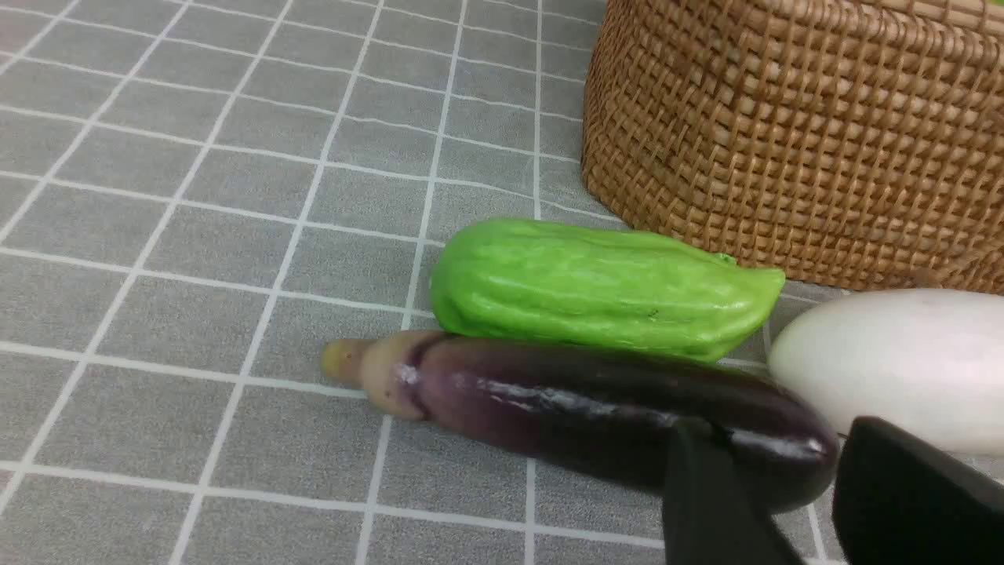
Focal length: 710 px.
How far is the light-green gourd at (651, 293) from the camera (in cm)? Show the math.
Physical size ≈ 12.0 cm
Endpoints: (433, 270), (772, 307)
Apparent size = √((772 - 433)² + (307 - 270)²) = 341 px
Depth = focal length · physical size / apparent size = 710 · 12.0 / 341 = 25.0 cm
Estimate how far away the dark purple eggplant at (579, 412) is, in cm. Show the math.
Physical size ≈ 3.6 cm
Endpoints: (570, 469), (589, 349)
Apparent size = √((589 - 570)² + (469 - 349)²) = 121 px
Depth = focal length · physical size / apparent size = 710 · 3.6 / 121 = 21.1 cm
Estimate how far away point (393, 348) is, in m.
0.226
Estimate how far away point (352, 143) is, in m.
0.341
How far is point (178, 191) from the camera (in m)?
0.295
